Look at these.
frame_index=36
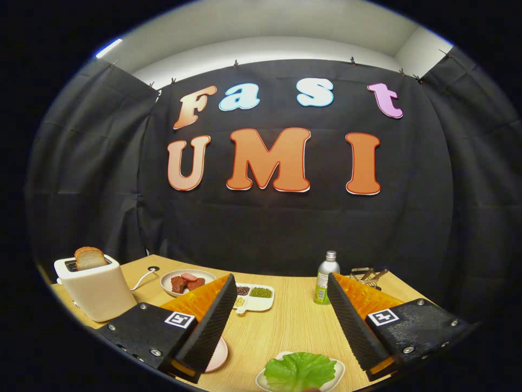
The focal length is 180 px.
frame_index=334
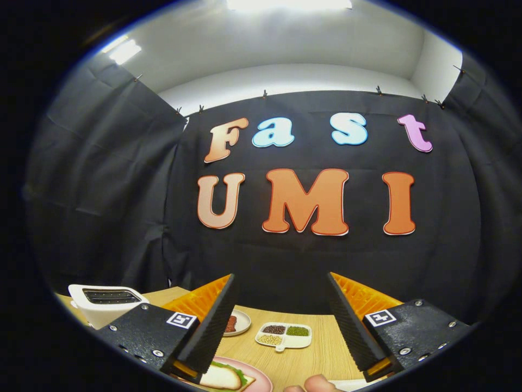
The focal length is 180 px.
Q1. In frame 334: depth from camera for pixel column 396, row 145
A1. Around 66.7 centimeters.

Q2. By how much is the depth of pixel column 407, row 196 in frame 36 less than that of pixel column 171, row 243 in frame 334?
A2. 45.2 centimeters.

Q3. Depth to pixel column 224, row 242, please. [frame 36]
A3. Around 86.3 centimeters.

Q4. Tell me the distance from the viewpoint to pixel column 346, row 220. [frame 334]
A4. Around 68.3 centimeters.

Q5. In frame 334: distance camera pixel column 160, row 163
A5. Around 117.4 centimeters.

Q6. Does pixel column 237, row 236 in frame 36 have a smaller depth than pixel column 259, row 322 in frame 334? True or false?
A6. False.

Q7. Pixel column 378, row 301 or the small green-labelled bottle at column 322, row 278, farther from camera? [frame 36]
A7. The small green-labelled bottle at column 322, row 278.

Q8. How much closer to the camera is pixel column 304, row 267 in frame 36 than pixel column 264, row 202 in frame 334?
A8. 12.1 centimeters.

